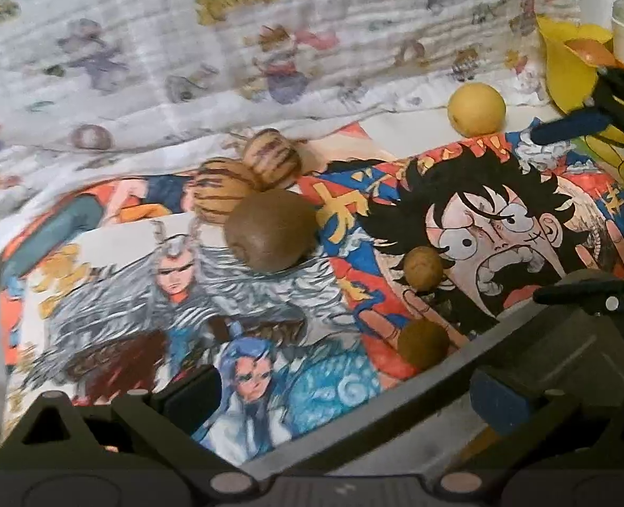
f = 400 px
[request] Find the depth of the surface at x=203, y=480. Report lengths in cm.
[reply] Approximately 5.9 centimetres.
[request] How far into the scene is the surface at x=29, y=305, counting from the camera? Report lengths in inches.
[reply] That's 10.0 inches.
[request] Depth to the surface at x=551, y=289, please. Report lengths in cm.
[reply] It's roughly 18.1 centimetres from the lens.
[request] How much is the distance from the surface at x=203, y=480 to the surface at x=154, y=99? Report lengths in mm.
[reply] Close to 317 millimetres.
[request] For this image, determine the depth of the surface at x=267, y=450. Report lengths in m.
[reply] I'd say 0.185 metres.
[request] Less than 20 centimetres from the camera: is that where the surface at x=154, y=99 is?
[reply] no
